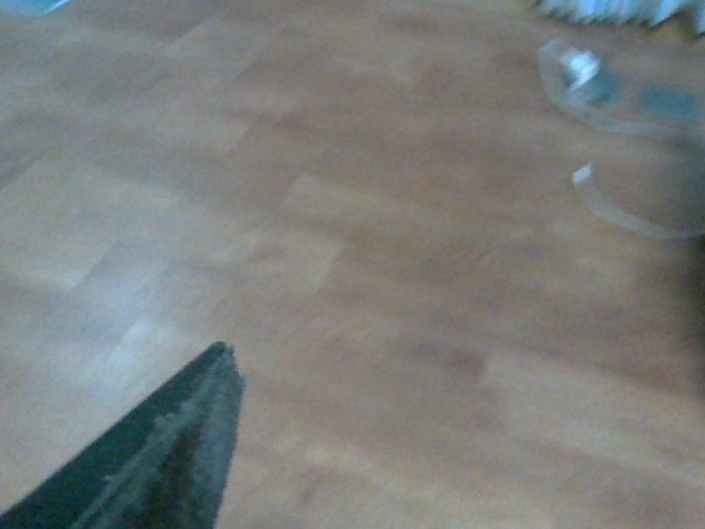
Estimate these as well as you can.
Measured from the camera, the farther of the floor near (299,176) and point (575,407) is the floor near (299,176).
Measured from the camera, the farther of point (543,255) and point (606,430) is point (543,255).
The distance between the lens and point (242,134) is one hundred thirteen centimetres.
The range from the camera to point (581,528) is sixty-three centimetres.
